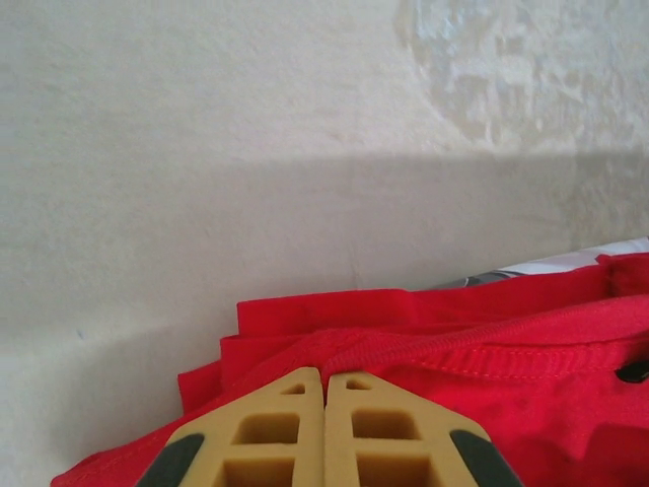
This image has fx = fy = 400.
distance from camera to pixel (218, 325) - 0.128m
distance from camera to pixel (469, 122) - 0.156m
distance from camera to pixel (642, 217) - 0.183m
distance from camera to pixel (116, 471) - 0.099m
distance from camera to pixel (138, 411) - 0.121m
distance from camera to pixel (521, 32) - 0.163m
